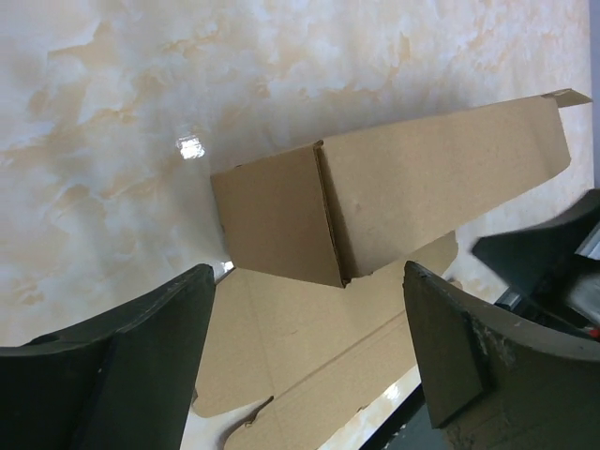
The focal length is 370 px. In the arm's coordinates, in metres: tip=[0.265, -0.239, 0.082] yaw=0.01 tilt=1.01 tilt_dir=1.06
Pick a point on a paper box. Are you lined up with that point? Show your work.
Paper box: at (325, 211)
Spot straight below the gripper: (307, 272)
Error right in the image ≈ -0.011 m (measured parallel to the ground, though from here the point appears right of the landing spot)
Error up in the image ≈ 0.025 m
Image right, in the arm's axes = (cos(yaw), sin(yaw)) = (cos(0.01), sin(0.01)) = (1.000, 0.010)
Image up, in the arm's axes = (-sin(yaw), cos(yaw)) = (-0.010, 1.000)
Move = error right × image right + error up × image up = -0.011 × (1.000, 0.010) + 0.025 × (-0.010, 1.000) = (-0.011, 0.025) m
Target = tip + move = (0.265, -0.239) + (-0.011, 0.025) = (0.254, -0.214) m
Distance to move = √((-0.011)² + 0.025²) = 0.027 m
Lined up (within 0.02 m)? 0.027 ≥ 0.02, so no
